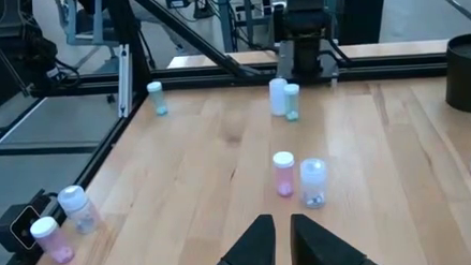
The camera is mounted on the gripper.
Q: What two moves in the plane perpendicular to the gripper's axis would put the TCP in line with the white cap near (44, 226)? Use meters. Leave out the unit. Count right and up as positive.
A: (-0.255, -0.146)
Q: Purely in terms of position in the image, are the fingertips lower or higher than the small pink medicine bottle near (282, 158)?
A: lower
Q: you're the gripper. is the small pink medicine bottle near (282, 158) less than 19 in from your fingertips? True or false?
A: true
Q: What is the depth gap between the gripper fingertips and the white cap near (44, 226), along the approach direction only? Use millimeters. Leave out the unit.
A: 252
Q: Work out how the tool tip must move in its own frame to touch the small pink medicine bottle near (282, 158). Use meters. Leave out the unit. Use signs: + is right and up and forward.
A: (0.024, -0.088, 0.329)
